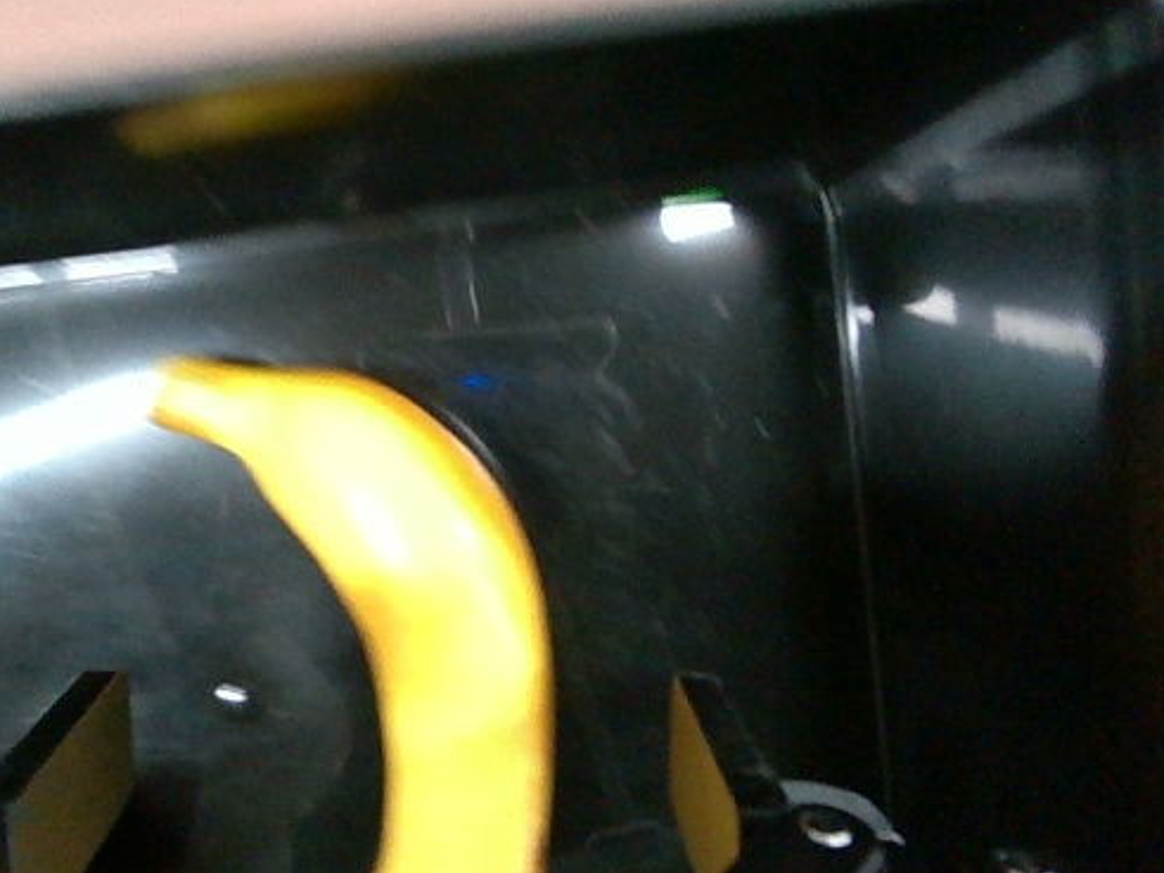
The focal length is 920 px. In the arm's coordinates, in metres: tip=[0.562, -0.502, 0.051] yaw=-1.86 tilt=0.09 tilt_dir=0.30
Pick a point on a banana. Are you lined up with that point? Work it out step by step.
Banana: at (425, 582)
Spot straight below the gripper: (411, 689)
Error right in the picture ≈ 0.003 m
Error up in the picture ≈ 0.022 m
Picture right, in the arm's axes = (cos(yaw), sin(yaw)) = (cos(-1.86), sin(-1.86)) = (-0.285, -0.958)
Picture up, in the arm's axes = (-sin(yaw), cos(yaw)) = (0.958, -0.285)
Move = error right × picture right + error up × picture up = 0.003 × (-0.285, -0.958) + 0.022 × (0.958, -0.285) = (0.020, -0.009) m
Target = tip + move = (0.562, -0.502) + (0.020, -0.009) = (0.582, -0.511) m
Distance to move = √(0.020² + (-0.009)²) = 0.022 m
Lined up (within 0.02 m)? 0.022 ≥ 0.02, so no
